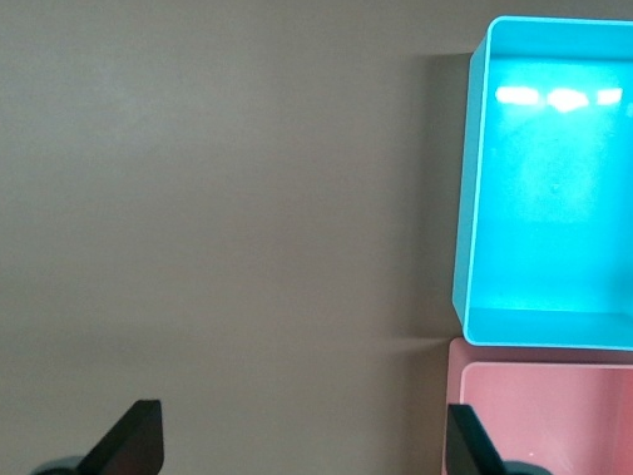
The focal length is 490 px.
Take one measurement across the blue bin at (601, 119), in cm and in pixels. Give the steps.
True span ~ 32.4 cm
Opposite edges: (582, 347), (607, 21)
Apparent span = sqrt((607 - 582)**2 + (347 - 21)**2) = 327 px
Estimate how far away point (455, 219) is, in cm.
57.4
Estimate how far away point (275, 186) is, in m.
0.570
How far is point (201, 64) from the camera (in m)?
0.551
